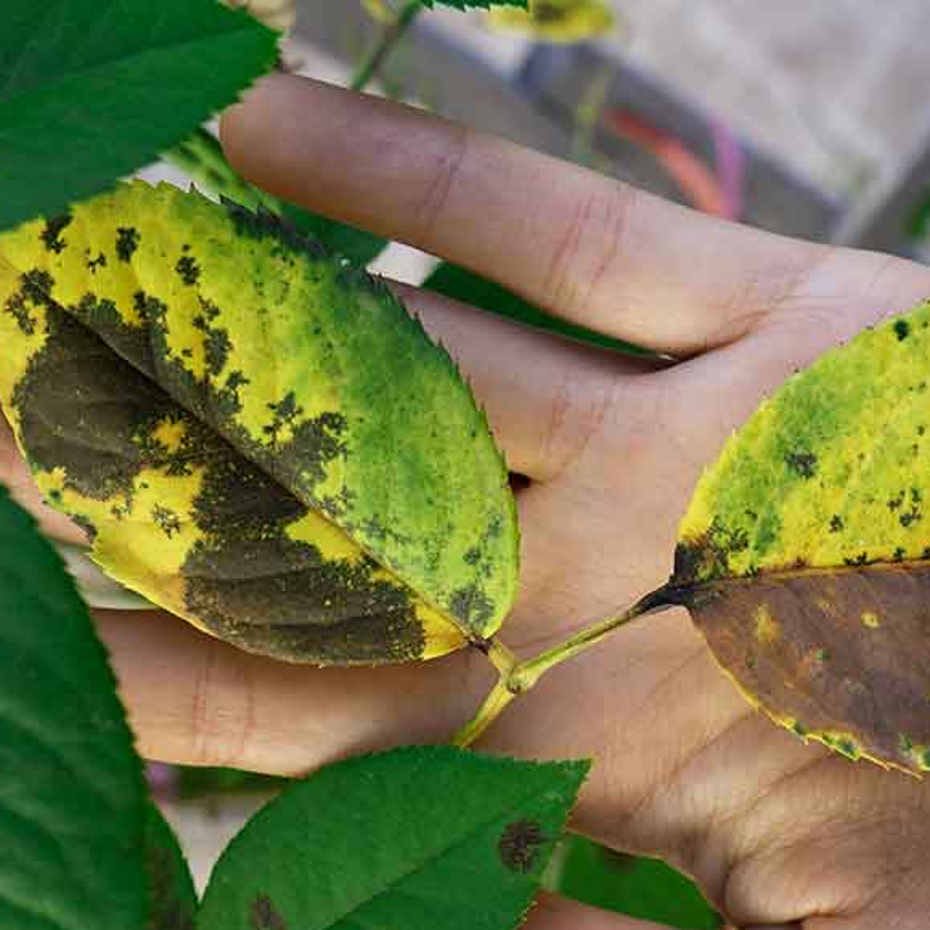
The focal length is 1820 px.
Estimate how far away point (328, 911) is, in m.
0.18
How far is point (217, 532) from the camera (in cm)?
18.2
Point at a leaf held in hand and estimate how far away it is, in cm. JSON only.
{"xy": [249, 431], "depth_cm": 17.9}
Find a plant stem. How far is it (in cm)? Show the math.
Pixel: (551, 660)
Endpoints: (453, 736), (665, 587)
Span in the image = √((665 − 453)² + (736 − 587)²) = 259 px
Real span ≈ 2.6 cm
Depth = focal length × real span ÷ span in the image = 1820 × 2.6 ÷ 259 = 18.3 cm
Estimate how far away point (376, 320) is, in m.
0.18
